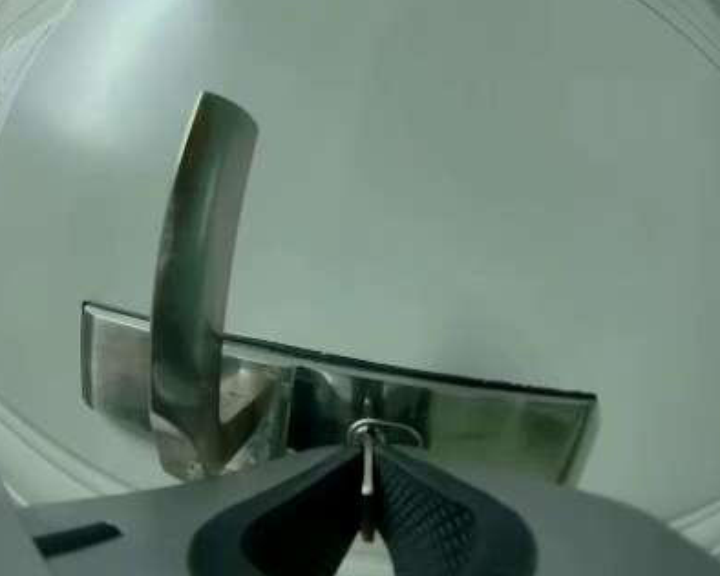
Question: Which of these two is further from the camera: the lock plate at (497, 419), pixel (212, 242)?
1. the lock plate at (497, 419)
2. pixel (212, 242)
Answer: 1

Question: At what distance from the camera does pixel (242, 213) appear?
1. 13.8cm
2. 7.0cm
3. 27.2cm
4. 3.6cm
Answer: 1

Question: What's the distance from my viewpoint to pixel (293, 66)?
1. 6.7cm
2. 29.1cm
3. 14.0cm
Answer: 3

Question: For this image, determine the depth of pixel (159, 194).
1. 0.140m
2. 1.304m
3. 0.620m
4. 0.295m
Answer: 1

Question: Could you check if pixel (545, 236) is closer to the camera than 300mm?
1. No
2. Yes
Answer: 2

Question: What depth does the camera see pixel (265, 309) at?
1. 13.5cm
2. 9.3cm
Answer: 1

